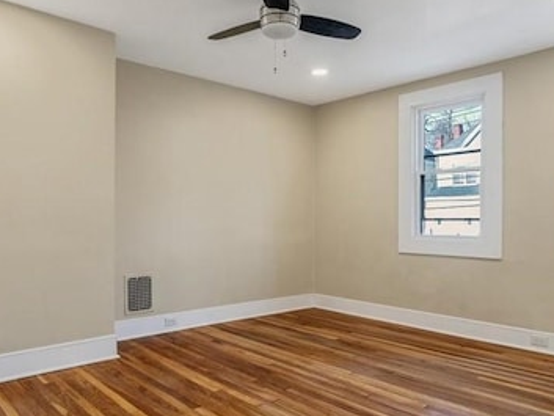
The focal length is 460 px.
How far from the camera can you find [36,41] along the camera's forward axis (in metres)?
3.51

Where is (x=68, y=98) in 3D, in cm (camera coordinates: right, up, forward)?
(-165, 86, 365)

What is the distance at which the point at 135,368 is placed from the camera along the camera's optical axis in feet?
11.8

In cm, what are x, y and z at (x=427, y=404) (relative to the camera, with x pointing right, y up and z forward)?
(97, -127, 291)

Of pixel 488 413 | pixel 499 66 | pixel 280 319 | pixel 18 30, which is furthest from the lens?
pixel 280 319

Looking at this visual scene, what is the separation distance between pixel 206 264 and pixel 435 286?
2514 millimetres

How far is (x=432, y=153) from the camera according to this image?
5128 millimetres

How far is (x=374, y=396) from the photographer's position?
3040mm

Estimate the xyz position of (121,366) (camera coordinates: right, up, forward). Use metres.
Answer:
(-1.25, -1.28, 3.64)

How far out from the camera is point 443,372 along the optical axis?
11.6 ft

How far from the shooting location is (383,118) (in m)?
5.49

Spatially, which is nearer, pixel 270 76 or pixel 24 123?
pixel 24 123

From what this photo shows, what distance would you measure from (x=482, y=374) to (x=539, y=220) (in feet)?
5.20

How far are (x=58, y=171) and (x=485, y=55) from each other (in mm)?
3915

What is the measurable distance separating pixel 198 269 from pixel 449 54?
10.9ft

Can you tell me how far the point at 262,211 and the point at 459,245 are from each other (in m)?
2.30

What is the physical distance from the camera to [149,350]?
4087 mm

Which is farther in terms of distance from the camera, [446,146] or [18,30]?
[446,146]

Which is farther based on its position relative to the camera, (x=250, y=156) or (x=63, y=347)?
(x=250, y=156)

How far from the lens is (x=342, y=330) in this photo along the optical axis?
4892mm

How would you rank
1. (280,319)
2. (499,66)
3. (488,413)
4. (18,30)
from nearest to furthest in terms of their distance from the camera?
(488,413), (18,30), (499,66), (280,319)

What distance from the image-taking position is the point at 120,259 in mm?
4476

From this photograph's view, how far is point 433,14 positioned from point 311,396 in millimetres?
2934
